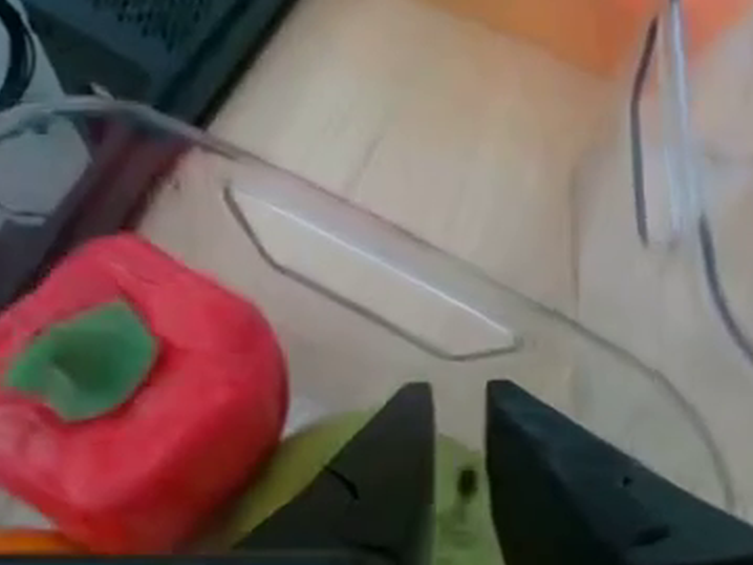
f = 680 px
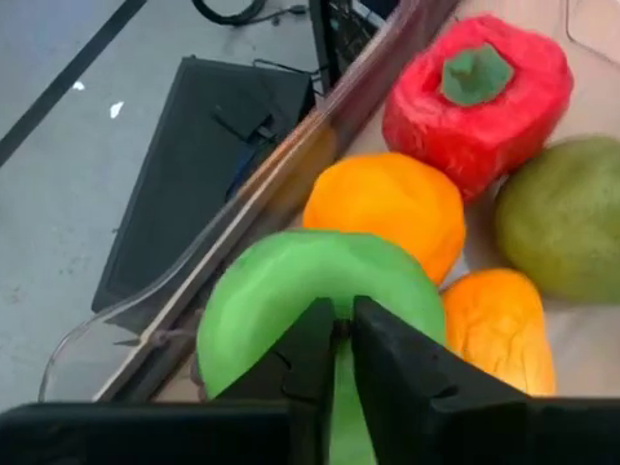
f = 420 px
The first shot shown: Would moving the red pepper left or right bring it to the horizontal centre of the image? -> right
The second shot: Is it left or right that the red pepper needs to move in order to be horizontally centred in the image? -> left
